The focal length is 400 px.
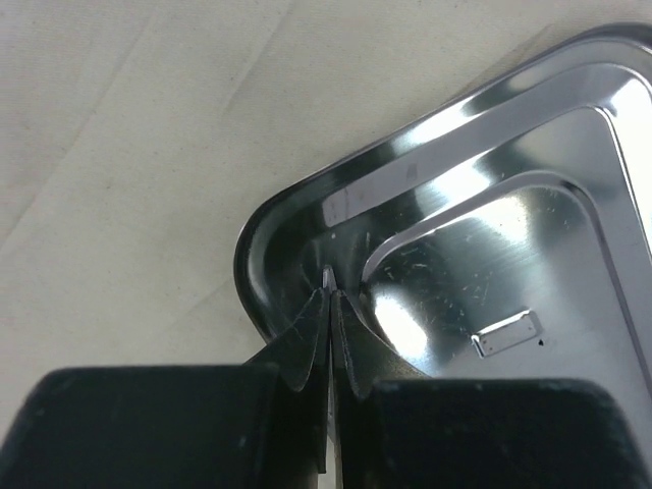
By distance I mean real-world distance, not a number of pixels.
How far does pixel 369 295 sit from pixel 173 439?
0.415ft

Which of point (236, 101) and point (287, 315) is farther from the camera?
point (287, 315)

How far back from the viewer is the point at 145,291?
0.154 metres

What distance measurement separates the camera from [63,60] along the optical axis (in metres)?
0.127

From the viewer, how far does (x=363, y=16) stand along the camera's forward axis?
4.85 inches

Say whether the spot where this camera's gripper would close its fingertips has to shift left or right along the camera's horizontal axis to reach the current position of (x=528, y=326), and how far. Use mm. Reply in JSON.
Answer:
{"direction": "right", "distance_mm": 79}

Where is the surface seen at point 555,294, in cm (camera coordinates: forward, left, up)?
(15.4, -8.6, -1.7)

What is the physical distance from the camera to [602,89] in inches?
5.08

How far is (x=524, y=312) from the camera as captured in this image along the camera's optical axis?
15.6 centimetres

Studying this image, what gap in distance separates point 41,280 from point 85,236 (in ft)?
0.089

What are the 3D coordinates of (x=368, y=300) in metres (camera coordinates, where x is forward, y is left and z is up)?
(0.154, -0.013, -0.019)

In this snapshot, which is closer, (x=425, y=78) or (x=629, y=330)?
(x=425, y=78)

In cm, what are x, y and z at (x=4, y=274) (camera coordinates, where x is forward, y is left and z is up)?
(15.1, 12.6, -0.9)

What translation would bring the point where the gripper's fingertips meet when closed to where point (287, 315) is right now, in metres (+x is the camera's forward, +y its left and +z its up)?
(0.005, 0.016, -0.007)

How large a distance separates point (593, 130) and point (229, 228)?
0.426ft

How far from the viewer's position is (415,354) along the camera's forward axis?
161 millimetres

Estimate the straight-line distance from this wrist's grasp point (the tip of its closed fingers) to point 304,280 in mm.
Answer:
12

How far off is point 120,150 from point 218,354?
0.085 metres

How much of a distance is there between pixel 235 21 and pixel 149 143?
4.9cm

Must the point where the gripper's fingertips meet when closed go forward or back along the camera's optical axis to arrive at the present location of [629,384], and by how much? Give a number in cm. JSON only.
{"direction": "forward", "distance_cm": 1.9}

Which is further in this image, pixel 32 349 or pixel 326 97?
pixel 32 349

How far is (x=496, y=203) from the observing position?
0.468 feet

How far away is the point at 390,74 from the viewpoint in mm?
129

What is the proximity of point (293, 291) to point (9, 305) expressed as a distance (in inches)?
4.43

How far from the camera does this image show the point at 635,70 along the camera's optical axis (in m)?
0.127
